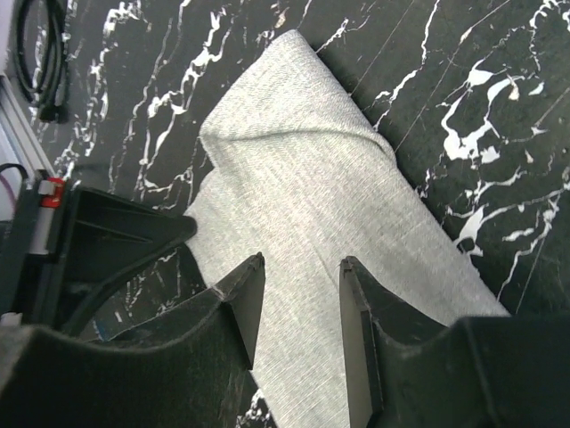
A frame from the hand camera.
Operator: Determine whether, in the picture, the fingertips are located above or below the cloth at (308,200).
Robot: below
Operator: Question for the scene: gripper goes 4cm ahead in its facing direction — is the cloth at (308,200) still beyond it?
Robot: yes
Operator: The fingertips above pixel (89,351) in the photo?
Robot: yes
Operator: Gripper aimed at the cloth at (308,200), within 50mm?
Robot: yes
